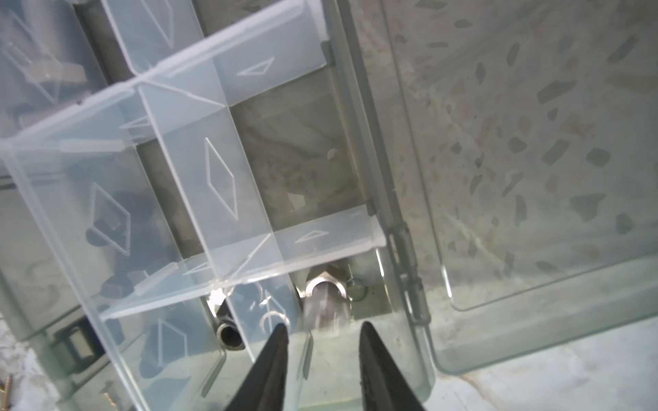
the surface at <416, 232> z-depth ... 133 mm
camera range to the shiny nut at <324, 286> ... 137 mm
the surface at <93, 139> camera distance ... 107 mm
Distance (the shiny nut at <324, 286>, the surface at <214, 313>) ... 82 mm
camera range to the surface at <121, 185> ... 124 mm
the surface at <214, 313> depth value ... 159 mm
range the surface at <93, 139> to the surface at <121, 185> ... 25 mm
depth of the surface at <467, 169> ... 123 mm
